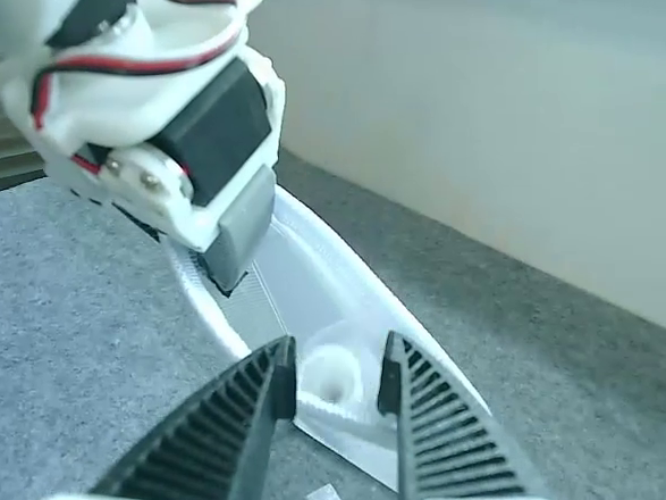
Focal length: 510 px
What's the camera depth reading for point (259, 381)?
A. 7.9 inches
B. 4.4 inches
B
What's the camera depth reading for point (298, 84)?
A. 48.1 inches
B. 23.4 inches
B
What's the camera depth reading for point (0, 456)?
A. 11.6 inches
B. 21.9 inches
A
What's the camera depth reading for point (295, 74)?
A. 23.4 inches
B. 12.0 inches
C. 45.4 inches
A
What's the camera depth reading for point (511, 121)?
A. 17.1 inches
B. 6.5 inches
C. 10.6 inches
D. 27.7 inches
A
What's the camera depth reading for point (654, 201)?
A. 15.0 inches
B. 6.0 inches
C. 9.5 inches
A
Measure how far point (511, 121) and point (505, 367) are from each other.
A. 5.5 inches
B. 8.2 inches
C. 2.5 inches
D. 3.7 inches
B
